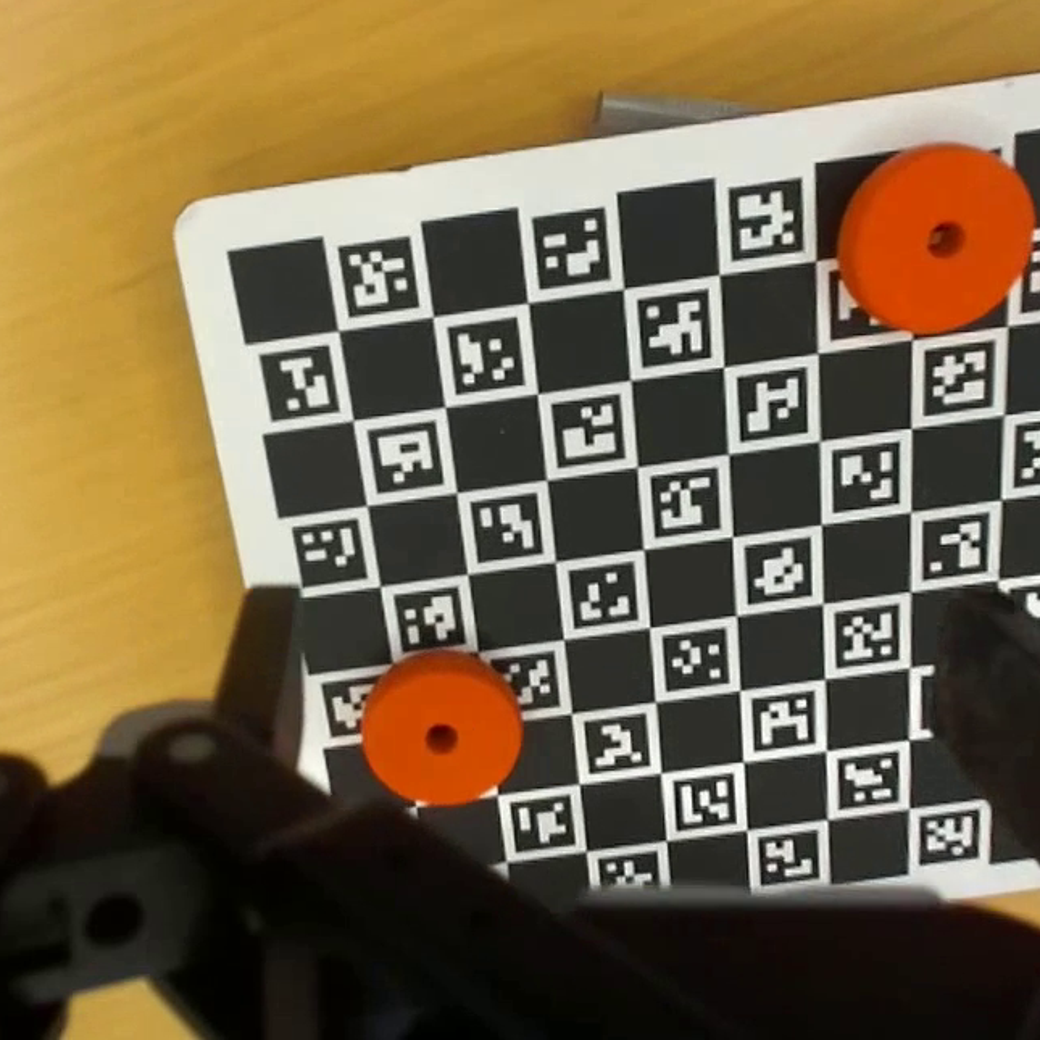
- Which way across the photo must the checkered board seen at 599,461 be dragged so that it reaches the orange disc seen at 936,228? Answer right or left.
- right
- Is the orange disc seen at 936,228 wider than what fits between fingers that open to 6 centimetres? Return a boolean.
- false
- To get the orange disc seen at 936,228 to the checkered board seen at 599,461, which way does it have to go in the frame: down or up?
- down
